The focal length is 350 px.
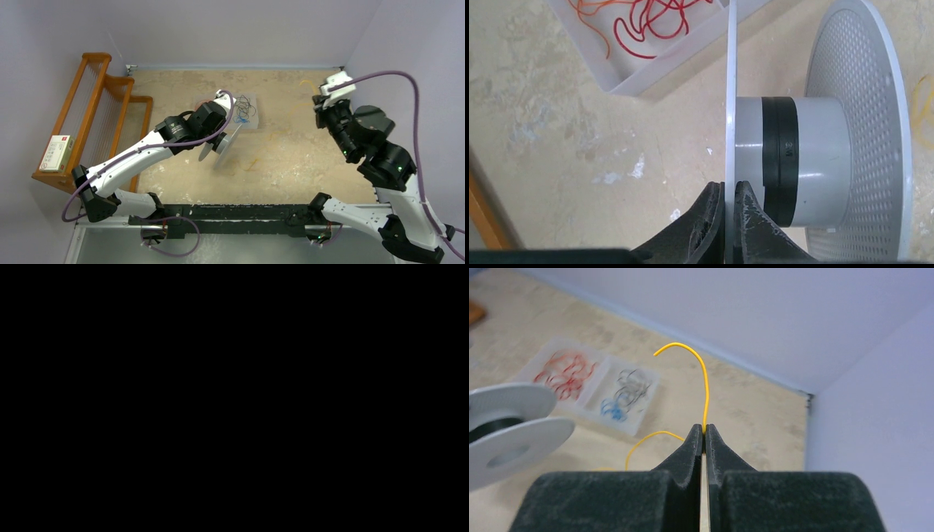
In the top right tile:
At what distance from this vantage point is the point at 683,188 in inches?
15.67

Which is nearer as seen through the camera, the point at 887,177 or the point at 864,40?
the point at 887,177

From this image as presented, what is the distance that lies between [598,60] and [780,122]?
0.27m

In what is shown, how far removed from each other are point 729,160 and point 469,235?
0.47m

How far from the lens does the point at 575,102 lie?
429 millimetres

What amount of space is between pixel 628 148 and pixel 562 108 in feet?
0.31

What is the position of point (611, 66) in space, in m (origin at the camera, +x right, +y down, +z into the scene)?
(-0.100, -0.073, 0.409)

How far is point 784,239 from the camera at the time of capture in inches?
3.26

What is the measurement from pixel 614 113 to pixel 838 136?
0.986 ft

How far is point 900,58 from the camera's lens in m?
0.33

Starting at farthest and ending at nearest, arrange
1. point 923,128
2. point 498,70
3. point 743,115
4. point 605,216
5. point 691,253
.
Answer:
point 498,70 → point 605,216 → point 923,128 → point 743,115 → point 691,253

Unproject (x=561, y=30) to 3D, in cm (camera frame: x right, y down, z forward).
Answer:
(-16.3, -12.0, 43.1)

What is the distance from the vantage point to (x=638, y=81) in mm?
369

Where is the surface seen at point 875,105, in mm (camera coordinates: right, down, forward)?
(74, -11, 138)

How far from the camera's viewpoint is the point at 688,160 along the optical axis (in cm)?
39.5

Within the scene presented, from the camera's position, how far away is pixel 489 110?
460 millimetres

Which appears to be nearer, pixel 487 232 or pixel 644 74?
pixel 644 74

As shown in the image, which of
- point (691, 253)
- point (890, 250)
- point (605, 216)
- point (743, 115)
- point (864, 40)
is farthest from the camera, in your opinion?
point (605, 216)

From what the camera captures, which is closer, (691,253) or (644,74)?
(691,253)

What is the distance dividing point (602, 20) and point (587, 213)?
0.22m

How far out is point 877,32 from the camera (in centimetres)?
13.6

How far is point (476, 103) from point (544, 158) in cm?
11.3

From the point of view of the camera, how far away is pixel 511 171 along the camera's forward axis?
45.6 cm
